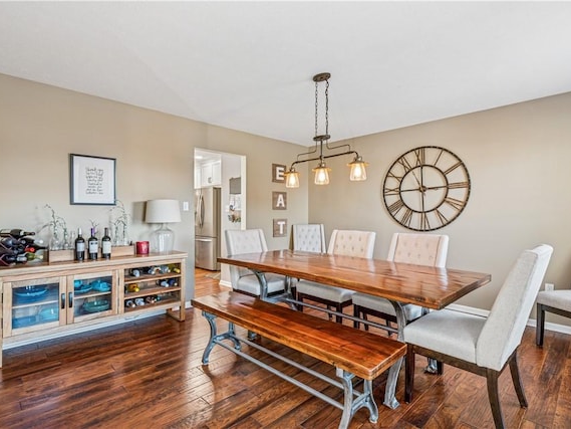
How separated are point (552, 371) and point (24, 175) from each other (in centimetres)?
474

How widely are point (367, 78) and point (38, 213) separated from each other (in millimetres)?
3309

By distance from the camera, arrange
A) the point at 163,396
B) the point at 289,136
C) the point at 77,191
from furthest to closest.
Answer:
1. the point at 289,136
2. the point at 77,191
3. the point at 163,396

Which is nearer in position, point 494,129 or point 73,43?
point 73,43

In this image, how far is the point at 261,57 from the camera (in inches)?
95.6

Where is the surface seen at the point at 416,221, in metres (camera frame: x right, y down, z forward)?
(1.77, 0.10, 4.17)

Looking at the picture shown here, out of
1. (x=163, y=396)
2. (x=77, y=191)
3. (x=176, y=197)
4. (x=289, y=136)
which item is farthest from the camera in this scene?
(x=289, y=136)

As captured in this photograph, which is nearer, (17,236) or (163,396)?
(163,396)

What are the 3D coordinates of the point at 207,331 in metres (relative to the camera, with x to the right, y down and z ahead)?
(-0.80, 1.19, 3.16)

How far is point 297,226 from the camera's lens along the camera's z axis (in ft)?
16.5

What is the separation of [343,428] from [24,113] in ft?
11.8

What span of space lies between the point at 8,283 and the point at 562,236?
5052 millimetres

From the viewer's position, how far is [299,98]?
3308mm

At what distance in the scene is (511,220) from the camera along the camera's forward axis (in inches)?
136

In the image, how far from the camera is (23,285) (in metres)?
2.49

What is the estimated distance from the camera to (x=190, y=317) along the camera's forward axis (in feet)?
11.6

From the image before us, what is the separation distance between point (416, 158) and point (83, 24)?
12.4ft

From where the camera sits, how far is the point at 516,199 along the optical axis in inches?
135

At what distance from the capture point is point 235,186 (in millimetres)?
5593

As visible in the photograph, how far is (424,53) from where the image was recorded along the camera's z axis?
2365 millimetres

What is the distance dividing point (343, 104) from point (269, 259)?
1.91 metres

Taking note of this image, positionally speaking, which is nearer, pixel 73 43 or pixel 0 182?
pixel 73 43

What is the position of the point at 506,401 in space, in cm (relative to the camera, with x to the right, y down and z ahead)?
(142, 120, 200)
